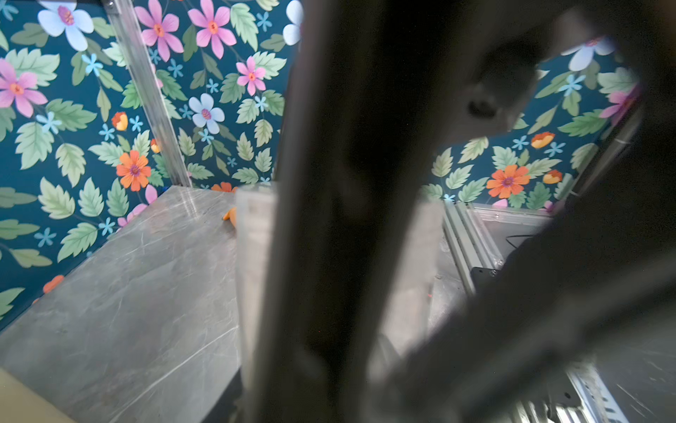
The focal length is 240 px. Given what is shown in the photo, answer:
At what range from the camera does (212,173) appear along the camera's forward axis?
0.676 metres

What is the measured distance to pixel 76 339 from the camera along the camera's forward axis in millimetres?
343

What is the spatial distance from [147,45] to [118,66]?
73 mm

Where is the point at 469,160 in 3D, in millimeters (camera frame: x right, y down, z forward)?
(342, -116, 561)

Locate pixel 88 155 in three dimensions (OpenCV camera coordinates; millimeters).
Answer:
(-458, -104, 451)

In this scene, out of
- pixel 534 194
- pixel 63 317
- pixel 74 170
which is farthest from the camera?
pixel 534 194

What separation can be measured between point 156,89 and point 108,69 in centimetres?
8.8

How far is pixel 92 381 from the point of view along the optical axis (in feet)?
0.997

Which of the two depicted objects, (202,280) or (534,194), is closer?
(202,280)

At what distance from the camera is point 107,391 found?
0.974 ft

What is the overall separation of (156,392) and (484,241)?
63.1cm

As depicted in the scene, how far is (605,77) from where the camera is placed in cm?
43.6

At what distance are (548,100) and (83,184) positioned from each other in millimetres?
921

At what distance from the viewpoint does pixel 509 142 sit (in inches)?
20.63

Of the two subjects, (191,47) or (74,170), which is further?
(191,47)

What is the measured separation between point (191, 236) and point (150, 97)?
0.322m

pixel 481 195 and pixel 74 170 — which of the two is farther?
pixel 481 195

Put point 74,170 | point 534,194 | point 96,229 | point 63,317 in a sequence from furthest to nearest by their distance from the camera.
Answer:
1. point 534,194
2. point 96,229
3. point 74,170
4. point 63,317

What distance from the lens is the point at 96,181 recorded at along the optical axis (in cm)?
47.1

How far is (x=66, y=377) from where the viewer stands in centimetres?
30.6

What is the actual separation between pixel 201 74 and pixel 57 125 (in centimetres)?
26.5

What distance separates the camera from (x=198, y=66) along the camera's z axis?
20.44 inches

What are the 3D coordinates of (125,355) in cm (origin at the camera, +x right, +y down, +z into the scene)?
(-28.2, 18.7, 32.9)
